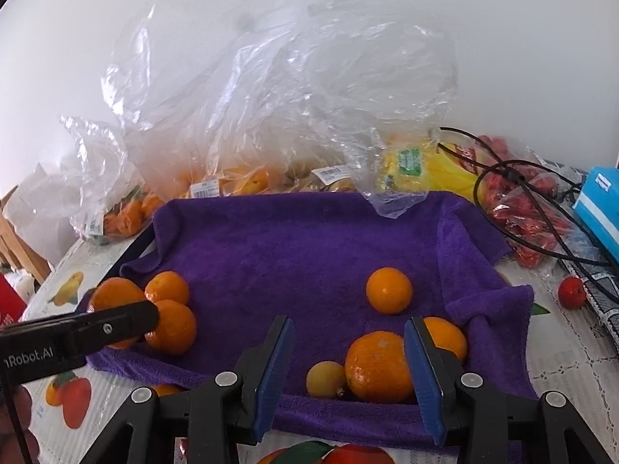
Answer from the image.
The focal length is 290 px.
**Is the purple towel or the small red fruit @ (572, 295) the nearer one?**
The small red fruit

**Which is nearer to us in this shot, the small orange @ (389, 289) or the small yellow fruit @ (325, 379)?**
The small yellow fruit

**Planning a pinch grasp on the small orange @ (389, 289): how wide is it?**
About 32 mm

